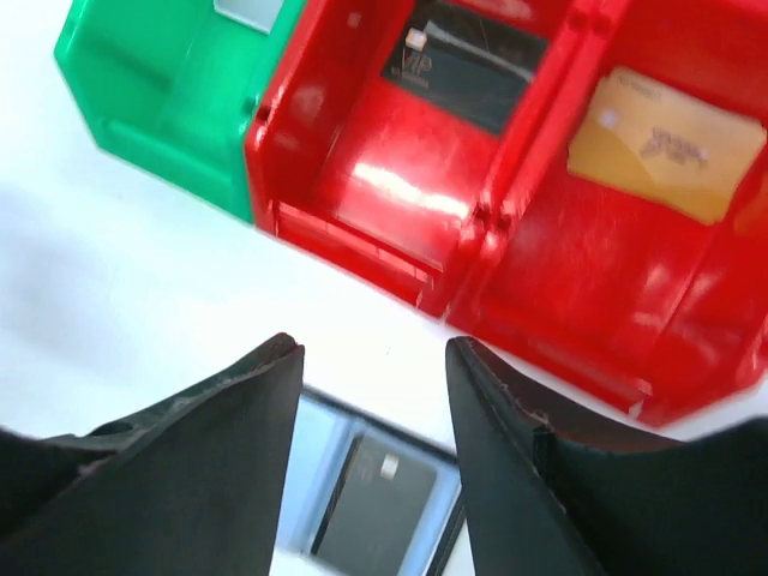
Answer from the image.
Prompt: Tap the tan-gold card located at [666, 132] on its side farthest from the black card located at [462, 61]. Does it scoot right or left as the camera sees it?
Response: Left

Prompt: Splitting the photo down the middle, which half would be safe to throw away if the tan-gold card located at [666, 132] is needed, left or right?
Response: Left

